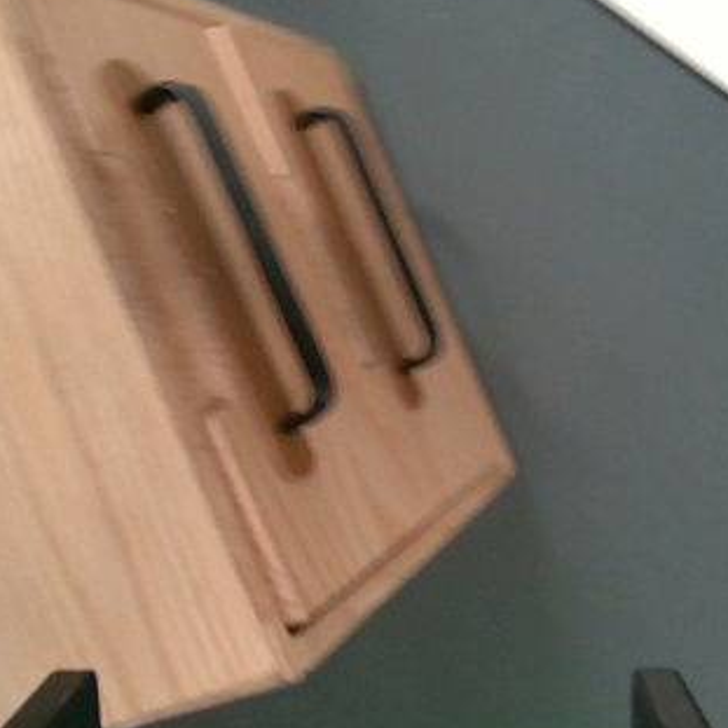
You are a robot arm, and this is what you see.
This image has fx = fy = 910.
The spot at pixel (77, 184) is 13 in above the table.
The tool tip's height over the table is 20 in.
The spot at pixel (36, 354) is 13 in above the table.
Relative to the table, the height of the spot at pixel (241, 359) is 11 in.
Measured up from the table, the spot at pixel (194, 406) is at 13 in.
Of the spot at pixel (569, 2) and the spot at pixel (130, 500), the spot at pixel (130, 500) is higher.
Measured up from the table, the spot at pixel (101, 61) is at 11 in.
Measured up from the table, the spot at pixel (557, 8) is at 0 in.
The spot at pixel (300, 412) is 11 in above the table.
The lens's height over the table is 25 in.
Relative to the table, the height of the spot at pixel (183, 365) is 13 in.
